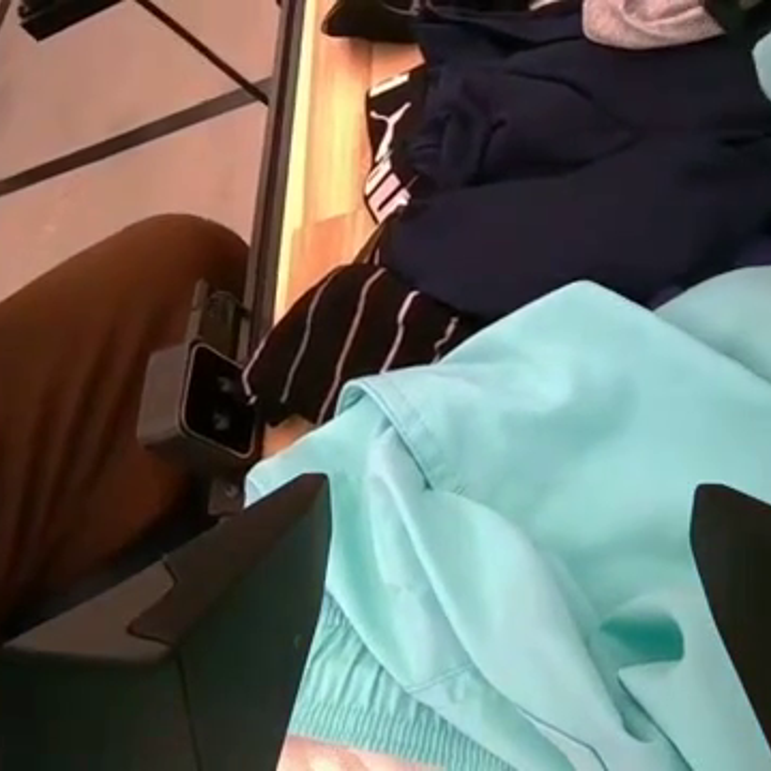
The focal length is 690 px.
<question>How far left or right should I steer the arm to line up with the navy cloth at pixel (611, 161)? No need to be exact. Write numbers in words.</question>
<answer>right: five centimetres</answer>
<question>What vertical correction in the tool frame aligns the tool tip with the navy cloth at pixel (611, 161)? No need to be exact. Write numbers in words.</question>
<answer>up: four centimetres</answer>
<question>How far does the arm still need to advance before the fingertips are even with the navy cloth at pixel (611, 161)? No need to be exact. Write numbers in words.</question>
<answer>nineteen centimetres</answer>
